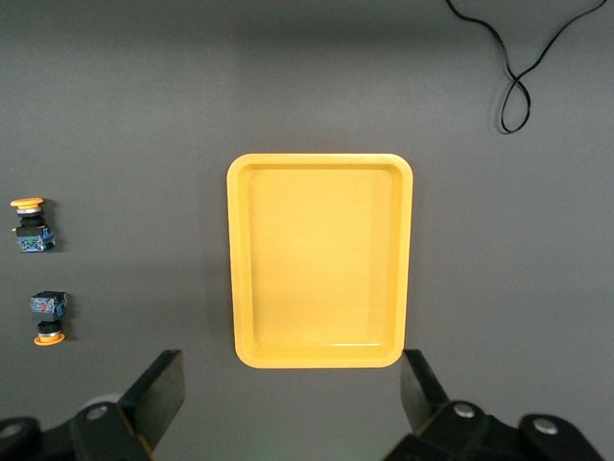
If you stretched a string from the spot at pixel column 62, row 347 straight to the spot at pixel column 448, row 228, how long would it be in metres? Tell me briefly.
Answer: About 0.658 meters apart.
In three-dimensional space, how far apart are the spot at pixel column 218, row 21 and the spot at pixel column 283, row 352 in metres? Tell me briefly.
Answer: 0.504 meters or so.
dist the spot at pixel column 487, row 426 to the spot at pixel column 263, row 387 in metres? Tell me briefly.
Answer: It's about 0.583 meters.
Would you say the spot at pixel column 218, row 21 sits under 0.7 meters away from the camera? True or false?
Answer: true
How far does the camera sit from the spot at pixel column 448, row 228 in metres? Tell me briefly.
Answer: It's about 0.570 meters away.
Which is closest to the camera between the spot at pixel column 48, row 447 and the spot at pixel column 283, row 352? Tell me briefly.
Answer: the spot at pixel column 48, row 447
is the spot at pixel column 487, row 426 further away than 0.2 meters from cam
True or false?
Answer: false
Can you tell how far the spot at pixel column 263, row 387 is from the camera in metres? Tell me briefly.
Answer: Around 0.627 meters.
